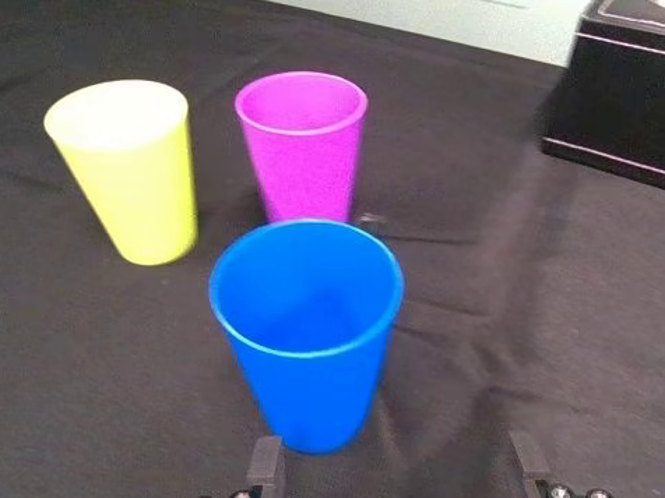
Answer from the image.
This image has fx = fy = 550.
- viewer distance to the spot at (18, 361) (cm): 26.5
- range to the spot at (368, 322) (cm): 22.4
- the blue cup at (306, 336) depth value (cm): 24.7
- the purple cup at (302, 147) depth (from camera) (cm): 26.1
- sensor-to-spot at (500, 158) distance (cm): 38.6
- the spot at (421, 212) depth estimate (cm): 34.3
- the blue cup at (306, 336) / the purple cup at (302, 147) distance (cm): 8.8
